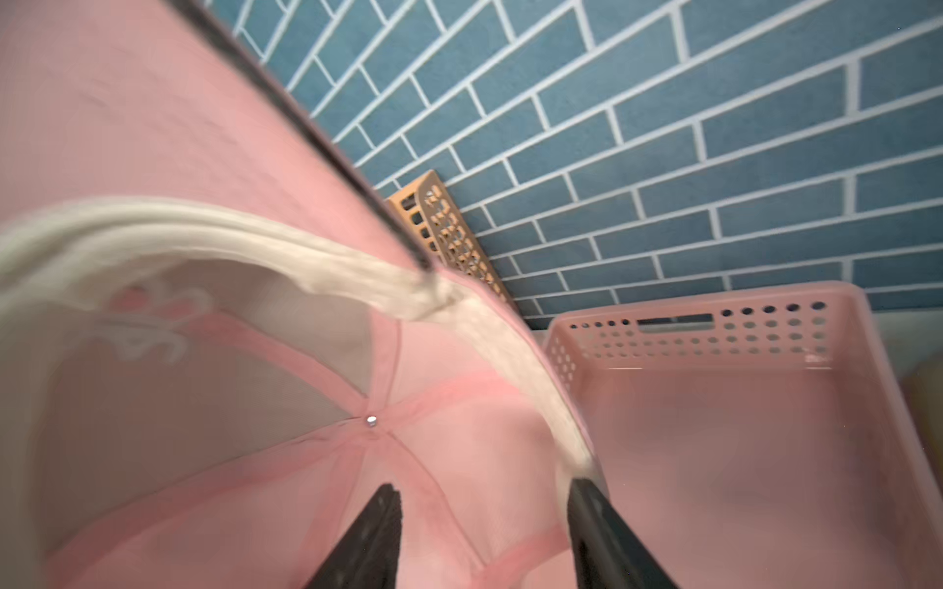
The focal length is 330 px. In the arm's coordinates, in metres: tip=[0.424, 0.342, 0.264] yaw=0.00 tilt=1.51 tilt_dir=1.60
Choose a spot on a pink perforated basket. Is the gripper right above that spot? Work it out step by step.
Pink perforated basket: at (715, 332)
Spot straight below the gripper: (478, 493)
Offset right in the image ≈ 0.158 m
Offset up in the image ≈ 0.221 m
Image right, in the arm's axes = (cos(yaw), sin(yaw)) = (cos(0.00), sin(0.00)) = (1.000, 0.000)
Image up, in the arm's axes = (-sin(yaw), cos(yaw)) = (0.000, 1.000)
Move = offset right × image right + offset up × image up = 0.158 × (1.000, 0.000) + 0.221 × (0.000, 1.000) = (0.158, 0.221) m
New position = tip + move = (0.424, 0.342) + (0.158, 0.221) = (0.582, 0.563) m
Length of the move = √(0.158² + 0.221²) = 0.272 m
Lined up (within 0.02 m)? 0.272 ≥ 0.02, so no
